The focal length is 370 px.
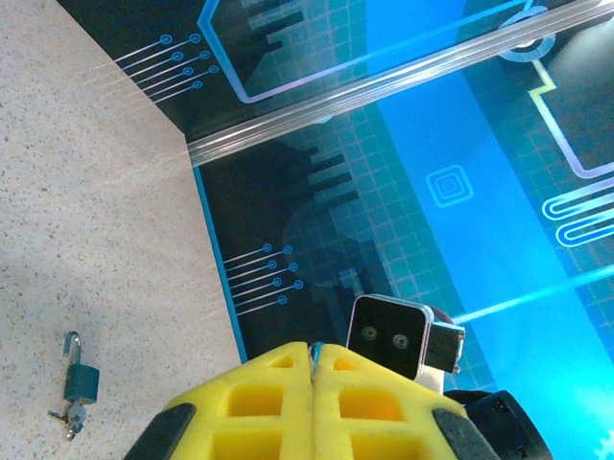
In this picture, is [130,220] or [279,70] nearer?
[130,220]

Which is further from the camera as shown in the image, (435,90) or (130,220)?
(435,90)

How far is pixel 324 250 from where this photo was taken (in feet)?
2.446

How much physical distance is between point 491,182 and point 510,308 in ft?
0.788

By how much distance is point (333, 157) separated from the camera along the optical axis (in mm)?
790

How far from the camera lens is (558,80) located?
0.751 metres

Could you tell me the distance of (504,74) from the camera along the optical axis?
2.535ft

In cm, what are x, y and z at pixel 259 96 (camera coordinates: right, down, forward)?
(-9.5, -26.6, 74.3)

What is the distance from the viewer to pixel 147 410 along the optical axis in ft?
1.166

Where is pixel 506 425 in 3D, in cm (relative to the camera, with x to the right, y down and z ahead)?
(12.7, 12.4, 23.5)

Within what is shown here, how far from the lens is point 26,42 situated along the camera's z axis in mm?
369

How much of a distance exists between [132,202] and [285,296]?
359 mm

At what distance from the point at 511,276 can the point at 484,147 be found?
26.0cm

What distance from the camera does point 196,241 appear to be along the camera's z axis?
0.640m

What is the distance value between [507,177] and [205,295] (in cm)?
60.1

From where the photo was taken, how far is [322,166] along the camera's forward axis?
0.789 meters

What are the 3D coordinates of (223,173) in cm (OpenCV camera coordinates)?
(-18.5, -12.2, 82.2)

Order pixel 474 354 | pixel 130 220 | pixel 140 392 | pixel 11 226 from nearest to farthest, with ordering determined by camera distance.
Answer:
1. pixel 11 226
2. pixel 140 392
3. pixel 130 220
4. pixel 474 354

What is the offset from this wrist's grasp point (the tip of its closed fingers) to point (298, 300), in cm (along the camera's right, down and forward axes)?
(-1.7, 10.4, 63.6)

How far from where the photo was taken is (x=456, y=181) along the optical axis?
736mm

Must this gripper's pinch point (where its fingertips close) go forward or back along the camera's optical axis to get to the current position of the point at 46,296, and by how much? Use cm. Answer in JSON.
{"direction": "forward", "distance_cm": 19.2}

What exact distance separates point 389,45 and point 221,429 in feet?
2.587

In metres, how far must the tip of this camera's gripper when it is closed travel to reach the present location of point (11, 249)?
0.279

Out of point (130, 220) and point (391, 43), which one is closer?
point (130, 220)

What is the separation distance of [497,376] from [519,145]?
44.0 cm

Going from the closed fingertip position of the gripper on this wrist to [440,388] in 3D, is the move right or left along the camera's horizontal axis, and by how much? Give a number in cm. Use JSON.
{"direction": "right", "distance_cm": 7.1}

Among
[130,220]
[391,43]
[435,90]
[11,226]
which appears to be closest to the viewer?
[11,226]
